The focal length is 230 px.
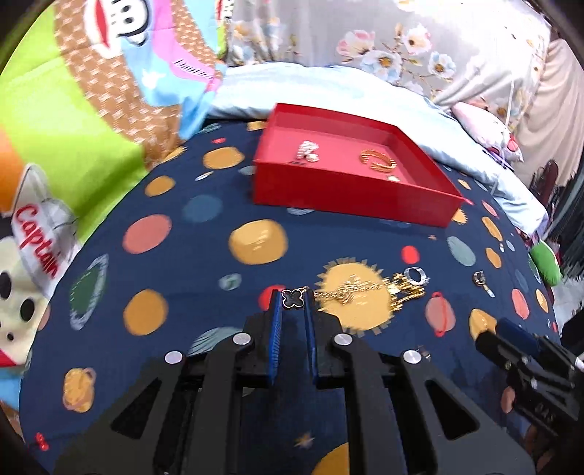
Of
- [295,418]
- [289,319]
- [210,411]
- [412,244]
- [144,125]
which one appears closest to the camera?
[210,411]

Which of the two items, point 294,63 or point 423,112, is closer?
point 423,112

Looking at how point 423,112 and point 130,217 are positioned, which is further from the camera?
point 423,112

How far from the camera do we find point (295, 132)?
0.368 meters

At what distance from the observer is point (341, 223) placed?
0.218 metres

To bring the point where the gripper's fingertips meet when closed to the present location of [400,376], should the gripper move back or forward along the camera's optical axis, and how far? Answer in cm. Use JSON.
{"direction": "back", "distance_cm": 7.6}

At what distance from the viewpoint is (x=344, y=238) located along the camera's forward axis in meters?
0.205

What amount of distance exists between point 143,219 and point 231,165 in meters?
0.131

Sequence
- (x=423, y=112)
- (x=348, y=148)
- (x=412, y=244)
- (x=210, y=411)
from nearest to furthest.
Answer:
(x=210, y=411) → (x=412, y=244) → (x=348, y=148) → (x=423, y=112)

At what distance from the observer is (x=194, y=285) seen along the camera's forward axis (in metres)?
0.152

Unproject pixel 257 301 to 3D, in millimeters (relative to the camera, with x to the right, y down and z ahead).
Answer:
(-25, 45, 152)

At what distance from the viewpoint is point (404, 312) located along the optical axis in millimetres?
159

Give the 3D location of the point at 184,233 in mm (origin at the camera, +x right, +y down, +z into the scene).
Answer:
(-96, -4, 184)

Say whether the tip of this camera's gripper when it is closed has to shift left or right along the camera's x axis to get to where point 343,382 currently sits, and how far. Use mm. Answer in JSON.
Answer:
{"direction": "right", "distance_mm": 17}

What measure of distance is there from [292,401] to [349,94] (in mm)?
747

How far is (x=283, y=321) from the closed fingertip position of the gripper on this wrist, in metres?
0.027

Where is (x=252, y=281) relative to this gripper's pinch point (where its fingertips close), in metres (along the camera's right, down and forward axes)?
(-0.029, -0.002, 0.032)

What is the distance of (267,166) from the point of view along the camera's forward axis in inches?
7.43

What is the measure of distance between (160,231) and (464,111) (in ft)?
4.406

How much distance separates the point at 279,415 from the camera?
10.1 cm

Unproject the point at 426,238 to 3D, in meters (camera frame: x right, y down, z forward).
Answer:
(0.150, 0.001, 0.220)

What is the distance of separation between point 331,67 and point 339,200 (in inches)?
42.50

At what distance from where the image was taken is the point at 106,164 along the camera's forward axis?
17.6cm

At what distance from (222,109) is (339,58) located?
900 millimetres

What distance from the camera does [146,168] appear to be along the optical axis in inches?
9.96

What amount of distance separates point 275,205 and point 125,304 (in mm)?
165
